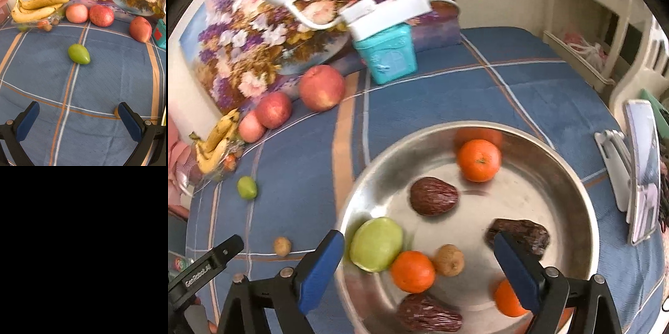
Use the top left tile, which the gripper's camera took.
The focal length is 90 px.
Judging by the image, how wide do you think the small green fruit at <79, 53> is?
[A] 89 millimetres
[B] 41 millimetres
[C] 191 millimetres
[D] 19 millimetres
[B]
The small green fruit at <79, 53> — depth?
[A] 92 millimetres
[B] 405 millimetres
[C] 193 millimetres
[C]
